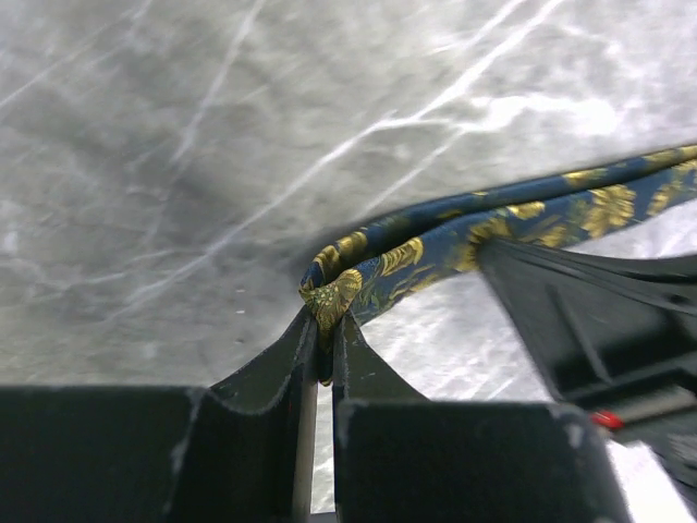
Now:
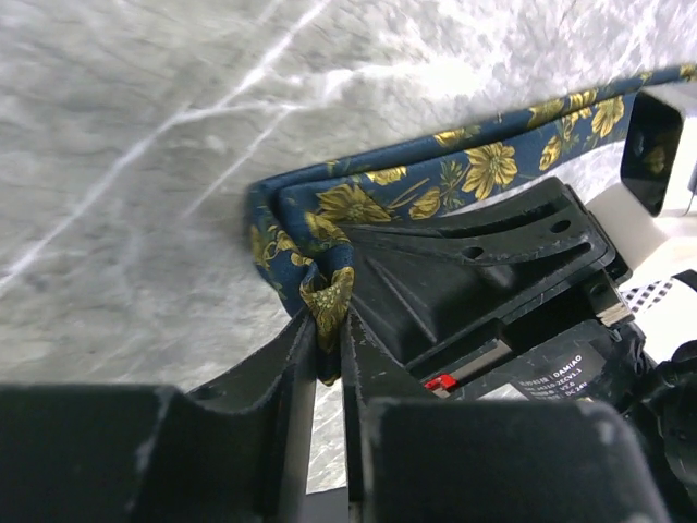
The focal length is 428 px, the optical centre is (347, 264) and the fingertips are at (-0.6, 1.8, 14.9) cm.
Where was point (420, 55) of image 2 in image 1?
[580, 92]
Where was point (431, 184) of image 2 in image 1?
[561, 221]
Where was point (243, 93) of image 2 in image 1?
[437, 108]
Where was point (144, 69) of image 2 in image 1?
[370, 74]
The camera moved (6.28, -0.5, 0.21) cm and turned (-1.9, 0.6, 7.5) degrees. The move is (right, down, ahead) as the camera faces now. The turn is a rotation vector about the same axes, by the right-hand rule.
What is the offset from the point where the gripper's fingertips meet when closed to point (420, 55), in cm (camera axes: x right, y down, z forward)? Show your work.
Match in image 1: (580, 92)
Lens distortion: small
With the camera's turn undone = (580, 92) rotated by (1.9, -0.6, -7.5) degrees = (552, 47)
Parallax in x = 552 − 420 = 132 px
Pixels from centre = 552 − 347 = 205 px
Depth = (focal length × move right − pixels from centre × move ahead) ÷ parallax = (428 × 6.28 − 205 × 0.21) ÷ 132 = (2687.84 − 43.05) ÷ 132 = 2644.79 ÷ 132 = 20.0 cm
Right of the camera = (x − centre x) × depth ÷ focal length = (420 − 347) × 20.0 ÷ 428 = 3.4 cm
Down from the camera = (y − centre y) × depth ÷ focal length = (55 − 264) × 20.0 ÷ 428 = -9.8 cm
From the fingertips = (right, down, depth) − fingertips = (3.4, -9.8, 20.0) − (-0.6, 1.8, 14.9) = (4.0, -11.6, 5.1) cm
Is that point where the fingertips would close? no
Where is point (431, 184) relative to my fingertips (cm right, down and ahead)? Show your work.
Match in image 1: (561, 221)
Lens distortion: small
With the camera's turn undone = (561, 221) rotated by (1.9, -0.6, -7.5) degrees = (548, 180)
Parallax in x = 548 − 431 = 117 px
Pixels from centre = 548 − 347 = 201 px
Depth = (focal length × move right − pixels from centre × move ahead) ÷ parallax = (428 × 6.28 − 201 × 0.21) ÷ 117 = (2687.84 − 42.21) ÷ 117 = 2645.63 ÷ 117 = 22.6 cm
Right of the camera = (x − centre x) × depth ÷ focal length = (431 − 347) × 22.6 ÷ 428 = 4.4 cm
Down from the camera = (y − centre y) × depth ÷ focal length = (184 − 264) × 22.6 ÷ 428 = -4.2 cm
From the fingertips = (right, down, depth) − fingertips = (4.4, -4.2, 22.6) − (-0.6, 1.8, 14.9) = (5.0, -6.0, 7.7) cm
Is that point where the fingertips would close? no
